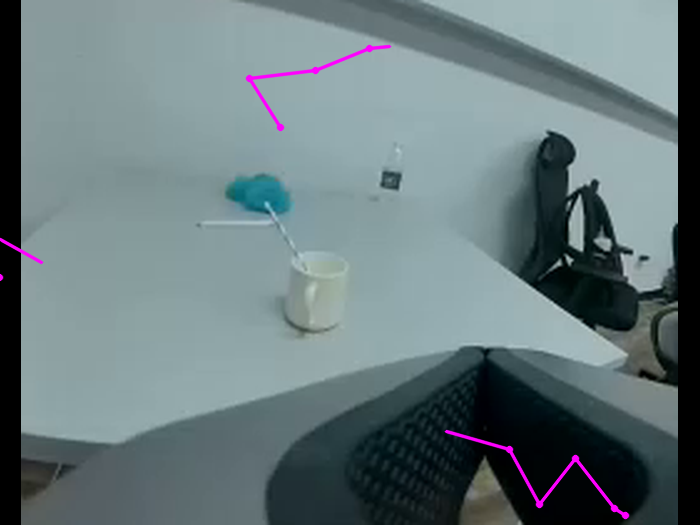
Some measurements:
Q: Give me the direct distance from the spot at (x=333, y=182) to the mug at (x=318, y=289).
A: about 94 centimetres
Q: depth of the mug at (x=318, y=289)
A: about 55 centimetres
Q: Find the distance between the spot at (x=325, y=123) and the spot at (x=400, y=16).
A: about 50 centimetres
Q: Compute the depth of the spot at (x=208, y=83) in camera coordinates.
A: about 119 centimetres
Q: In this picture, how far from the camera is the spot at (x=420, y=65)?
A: about 131 centimetres
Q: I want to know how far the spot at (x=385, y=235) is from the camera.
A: about 100 centimetres
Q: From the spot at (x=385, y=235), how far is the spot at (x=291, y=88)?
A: about 66 centimetres
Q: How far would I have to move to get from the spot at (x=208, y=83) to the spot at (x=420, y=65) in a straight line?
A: about 77 centimetres
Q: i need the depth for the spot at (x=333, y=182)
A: about 142 centimetres
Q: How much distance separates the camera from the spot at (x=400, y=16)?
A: about 121 centimetres
